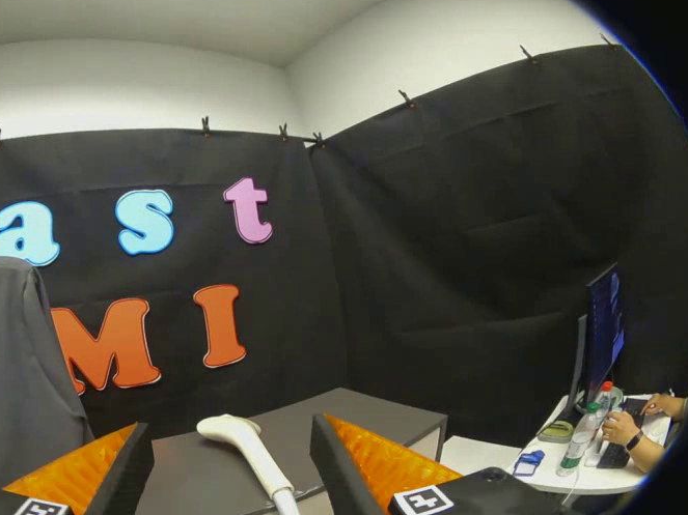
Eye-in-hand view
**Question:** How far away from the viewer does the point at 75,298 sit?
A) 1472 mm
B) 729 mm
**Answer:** B

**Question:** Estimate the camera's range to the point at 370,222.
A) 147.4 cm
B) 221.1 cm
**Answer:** A

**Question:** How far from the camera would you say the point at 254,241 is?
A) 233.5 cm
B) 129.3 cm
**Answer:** B

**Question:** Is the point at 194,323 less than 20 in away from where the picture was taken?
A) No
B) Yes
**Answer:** A

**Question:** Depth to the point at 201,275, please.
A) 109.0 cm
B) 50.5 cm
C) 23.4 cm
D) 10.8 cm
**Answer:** A

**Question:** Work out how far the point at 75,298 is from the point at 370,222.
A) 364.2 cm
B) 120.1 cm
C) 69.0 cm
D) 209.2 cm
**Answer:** B

